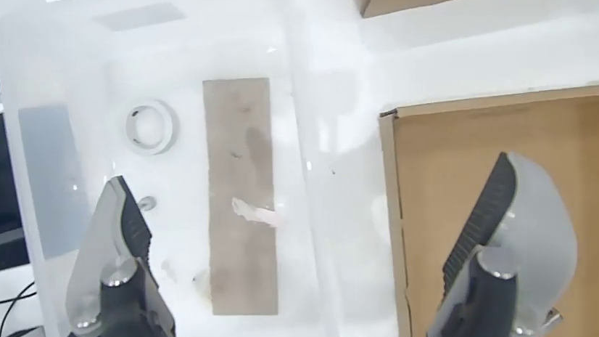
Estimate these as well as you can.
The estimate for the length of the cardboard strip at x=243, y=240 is 22 cm.
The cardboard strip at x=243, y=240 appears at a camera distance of 32 cm.
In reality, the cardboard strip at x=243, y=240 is 6 cm wide.
